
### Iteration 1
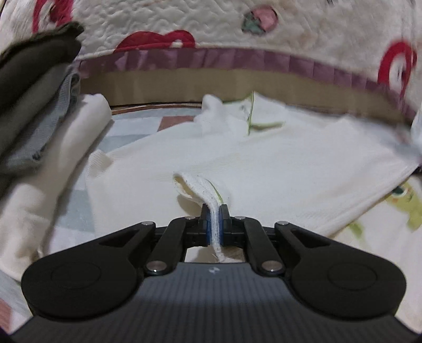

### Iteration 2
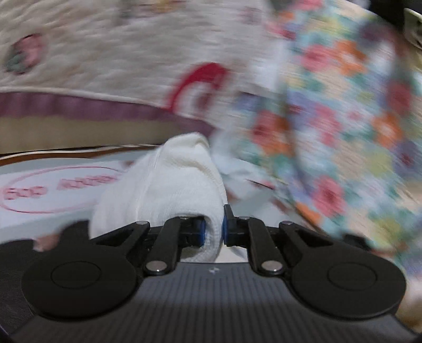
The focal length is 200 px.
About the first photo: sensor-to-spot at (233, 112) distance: 14.7 inches
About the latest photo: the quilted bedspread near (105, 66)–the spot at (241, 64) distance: 17.1 inches
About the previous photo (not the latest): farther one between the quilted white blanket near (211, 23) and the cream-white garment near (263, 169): the quilted white blanket
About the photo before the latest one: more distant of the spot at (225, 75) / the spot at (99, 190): the spot at (225, 75)
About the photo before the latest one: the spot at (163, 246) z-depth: 2.8 inches
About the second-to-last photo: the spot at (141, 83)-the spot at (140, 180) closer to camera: the spot at (140, 180)
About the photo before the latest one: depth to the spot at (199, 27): 13.1 inches
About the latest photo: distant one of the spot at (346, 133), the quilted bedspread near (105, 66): the spot at (346, 133)
